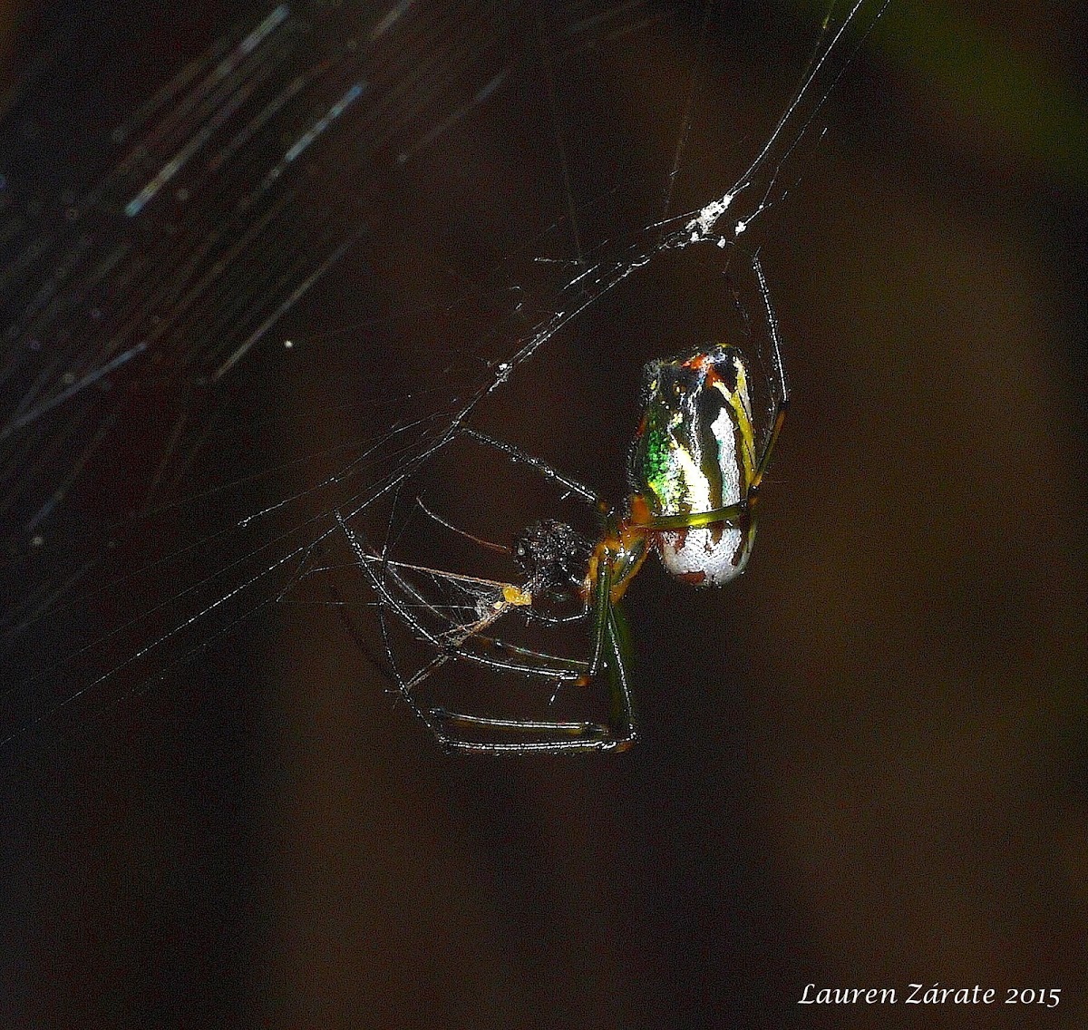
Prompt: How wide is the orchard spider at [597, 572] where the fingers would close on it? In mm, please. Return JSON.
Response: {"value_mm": 10}

